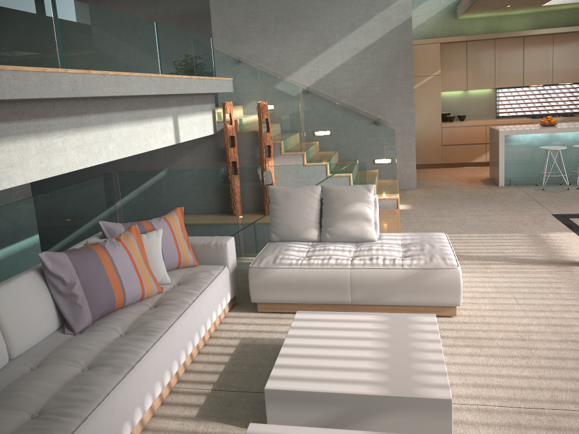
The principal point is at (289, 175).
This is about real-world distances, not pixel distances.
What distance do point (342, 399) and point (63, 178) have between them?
6826 mm

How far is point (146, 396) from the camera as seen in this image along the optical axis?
2.58 meters

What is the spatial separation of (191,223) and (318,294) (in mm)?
2112

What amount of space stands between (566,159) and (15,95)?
778 centimetres

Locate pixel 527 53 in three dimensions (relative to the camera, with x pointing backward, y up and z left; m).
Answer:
(-9.67, 2.36, -4.60)

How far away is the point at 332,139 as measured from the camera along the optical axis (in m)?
7.09

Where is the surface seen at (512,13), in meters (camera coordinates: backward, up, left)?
(-9.74, 3.16, -4.35)

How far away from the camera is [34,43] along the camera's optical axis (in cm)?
349

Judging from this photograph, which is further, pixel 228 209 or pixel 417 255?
pixel 228 209

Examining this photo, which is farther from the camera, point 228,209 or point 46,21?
point 228,209

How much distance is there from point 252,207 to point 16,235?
2.18 metres

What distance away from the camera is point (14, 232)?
404 centimetres

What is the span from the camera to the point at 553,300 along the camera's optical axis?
3.81 m

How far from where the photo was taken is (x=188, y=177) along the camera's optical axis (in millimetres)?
5326

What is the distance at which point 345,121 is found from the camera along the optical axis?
7.01 meters

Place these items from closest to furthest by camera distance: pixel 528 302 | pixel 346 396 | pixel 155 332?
pixel 346 396 → pixel 155 332 → pixel 528 302

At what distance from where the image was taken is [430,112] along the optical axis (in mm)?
9998

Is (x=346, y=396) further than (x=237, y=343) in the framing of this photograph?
No

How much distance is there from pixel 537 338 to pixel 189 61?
15.6 feet

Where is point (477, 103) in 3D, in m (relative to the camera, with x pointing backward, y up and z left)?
(-10.38, 1.48, -3.91)

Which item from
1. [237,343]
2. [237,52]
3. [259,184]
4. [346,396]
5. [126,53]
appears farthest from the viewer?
[237,52]

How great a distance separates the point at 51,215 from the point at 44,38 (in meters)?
1.65

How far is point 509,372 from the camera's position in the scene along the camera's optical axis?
292cm
